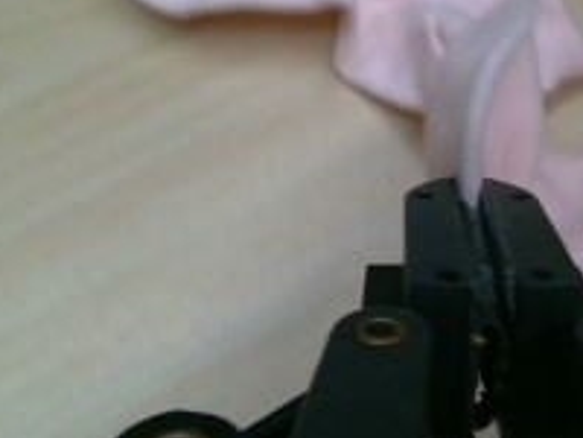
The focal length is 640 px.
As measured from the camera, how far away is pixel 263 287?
153mm

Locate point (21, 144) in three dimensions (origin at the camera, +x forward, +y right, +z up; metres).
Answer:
(0.178, -0.068, 0.019)

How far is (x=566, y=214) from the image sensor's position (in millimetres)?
154

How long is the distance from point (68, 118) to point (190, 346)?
0.243 feet

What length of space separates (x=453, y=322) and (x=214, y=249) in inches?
3.51

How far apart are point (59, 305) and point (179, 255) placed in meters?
0.028

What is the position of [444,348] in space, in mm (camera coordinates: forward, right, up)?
(78, 19, -16)

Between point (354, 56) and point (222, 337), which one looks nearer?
point (222, 337)

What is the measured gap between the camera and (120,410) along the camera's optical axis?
14.2cm

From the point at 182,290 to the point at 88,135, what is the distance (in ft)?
0.173

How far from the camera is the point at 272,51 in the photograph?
18.9 centimetres

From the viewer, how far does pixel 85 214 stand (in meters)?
0.166

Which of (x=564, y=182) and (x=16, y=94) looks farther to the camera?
(x=16, y=94)

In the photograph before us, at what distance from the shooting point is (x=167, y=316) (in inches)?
5.96

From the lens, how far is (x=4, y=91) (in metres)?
0.187

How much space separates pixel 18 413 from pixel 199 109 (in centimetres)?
8.5

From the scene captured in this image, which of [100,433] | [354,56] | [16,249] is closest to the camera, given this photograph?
[100,433]

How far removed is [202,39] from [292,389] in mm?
107

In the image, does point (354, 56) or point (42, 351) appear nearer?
point (42, 351)

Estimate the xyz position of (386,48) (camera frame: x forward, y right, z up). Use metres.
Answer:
(0.183, 0.028, 0.050)

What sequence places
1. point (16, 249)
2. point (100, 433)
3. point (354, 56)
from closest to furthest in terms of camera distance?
1. point (100, 433)
2. point (16, 249)
3. point (354, 56)

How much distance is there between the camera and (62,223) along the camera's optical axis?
16.5 centimetres

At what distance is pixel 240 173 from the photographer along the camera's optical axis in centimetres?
16.9
